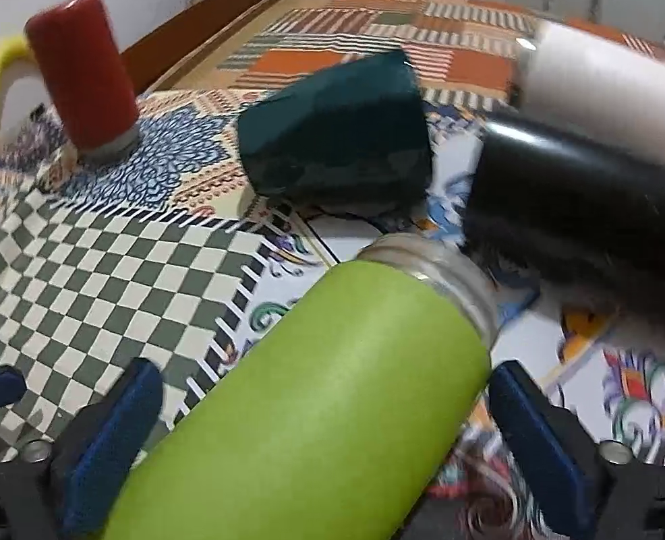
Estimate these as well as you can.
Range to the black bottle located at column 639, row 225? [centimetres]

12.5

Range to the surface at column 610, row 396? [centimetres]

13.5

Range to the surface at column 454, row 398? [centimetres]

9.7

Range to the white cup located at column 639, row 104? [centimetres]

14.6

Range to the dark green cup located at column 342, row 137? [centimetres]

17.1

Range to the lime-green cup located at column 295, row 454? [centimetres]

7.8

